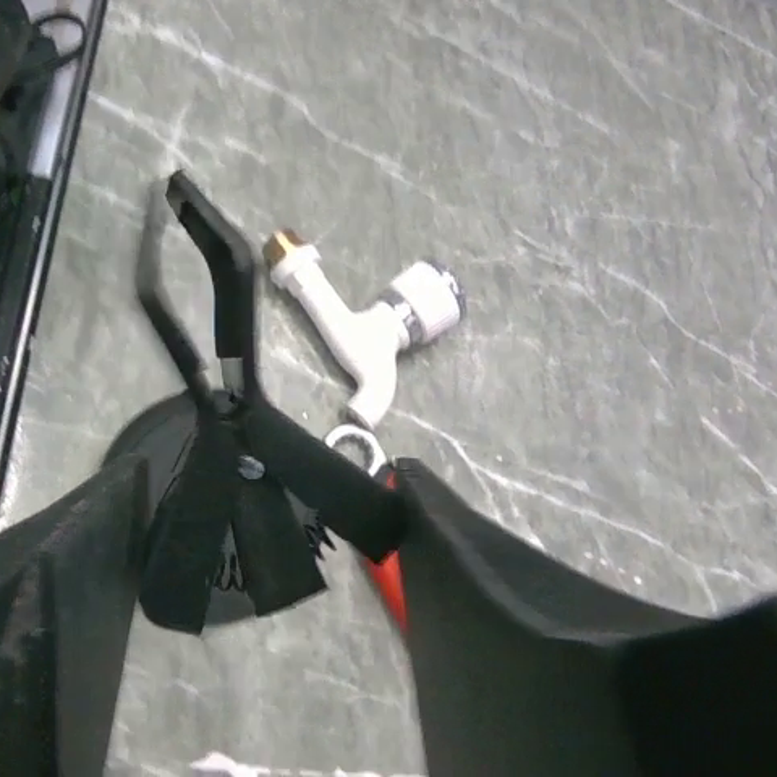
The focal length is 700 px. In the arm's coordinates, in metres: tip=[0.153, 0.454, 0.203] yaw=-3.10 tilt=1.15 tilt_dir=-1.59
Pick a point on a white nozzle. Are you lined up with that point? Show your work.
White nozzle: at (418, 308)
Going straight down, the gripper lands at: (269, 473)
Offset right in the image ≈ 0.090 m
Offset up in the image ≈ 0.108 m
Image right, in the arm's axes = (cos(yaw), sin(yaw)) = (cos(-3.10), sin(-3.10)) = (-0.999, -0.042)
Image up, in the arm's axes = (-sin(yaw), cos(yaw)) = (0.042, -0.999)
Move = offset right · image right + offset up · image up = 0.090 · (-0.999, -0.042) + 0.108 · (0.042, -0.999) = (-0.085, -0.112) m
Goal = tip + move = (0.153, 0.454) + (-0.085, -0.112) = (0.068, 0.342) m
Length of the move = √((-0.085)² + (-0.112)²) = 0.141 m
Lined up (within 0.02 m)? 0.141 ≥ 0.02, so no
